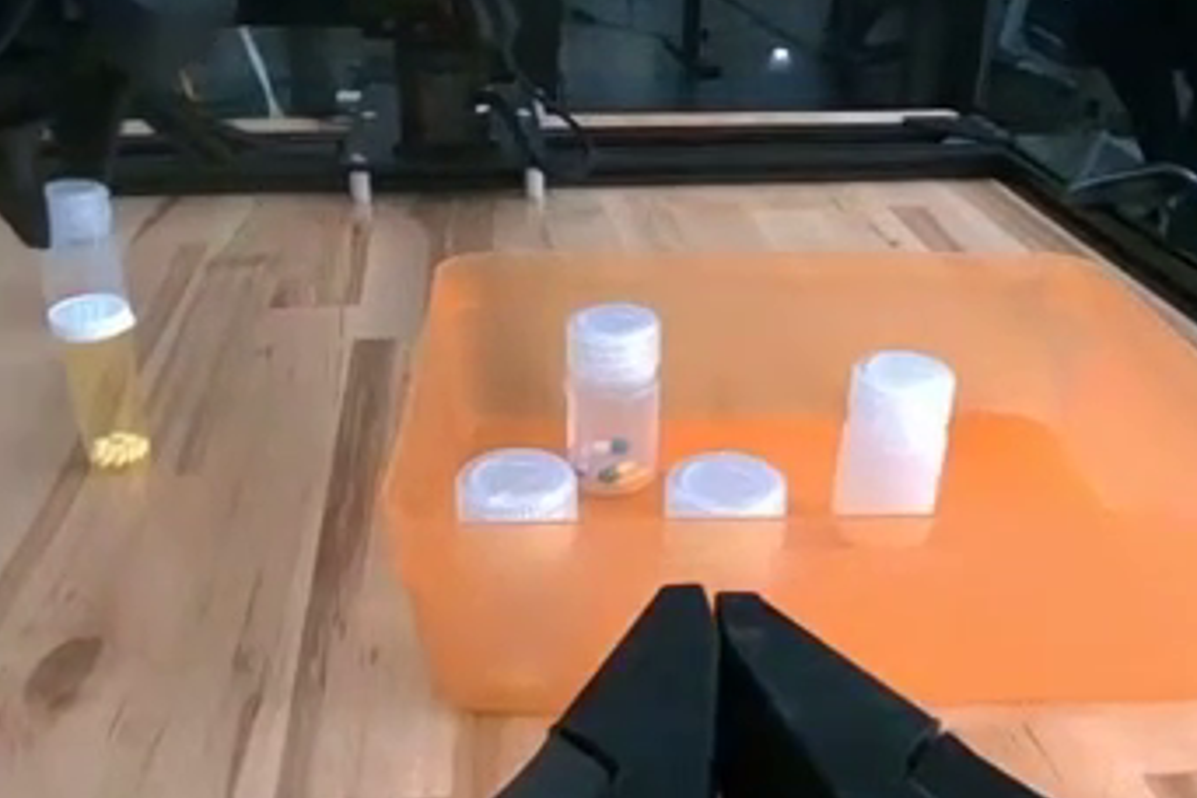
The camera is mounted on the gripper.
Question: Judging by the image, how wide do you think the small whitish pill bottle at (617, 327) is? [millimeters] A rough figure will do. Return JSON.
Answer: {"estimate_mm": 31}

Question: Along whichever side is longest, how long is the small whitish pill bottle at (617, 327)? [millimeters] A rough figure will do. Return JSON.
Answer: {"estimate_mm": 67}

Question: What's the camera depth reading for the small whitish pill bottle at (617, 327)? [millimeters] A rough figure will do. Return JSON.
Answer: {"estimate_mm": 374}

